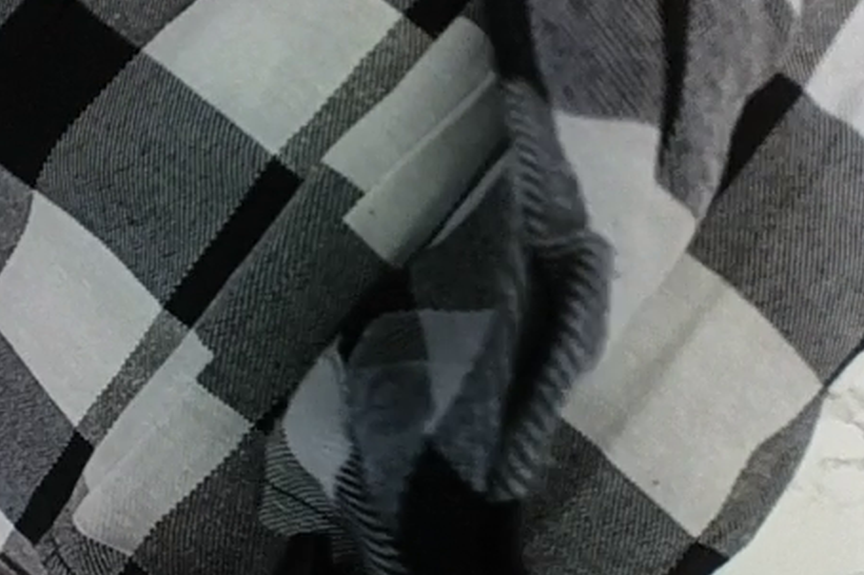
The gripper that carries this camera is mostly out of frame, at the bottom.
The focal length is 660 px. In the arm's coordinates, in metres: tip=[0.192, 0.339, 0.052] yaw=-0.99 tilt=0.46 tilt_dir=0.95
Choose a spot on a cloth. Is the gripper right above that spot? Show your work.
Cloth: at (423, 170)
Where the gripper would land: (394, 486)
Error right in the image ≈ 0.006 m
Error up in the image ≈ 0.062 m
Image right, in the arm's axes = (cos(yaw), sin(yaw)) = (cos(-0.99), sin(-0.99)) = (0.549, -0.836)
Image up, in the arm's axes = (-sin(yaw), cos(yaw)) = (0.836, 0.549)
Move = error right · image right + error up · image up = 0.006 · (0.549, -0.836) + 0.062 · (0.836, 0.549) = (0.055, 0.029) m
New position = tip + move = (0.192, 0.339) + (0.055, 0.029) = (0.247, 0.368) m
Length of the move = √(0.055² + 0.029²) = 0.062 m
Lined up (within 0.02 m)? 0.062 ≥ 0.02, so no
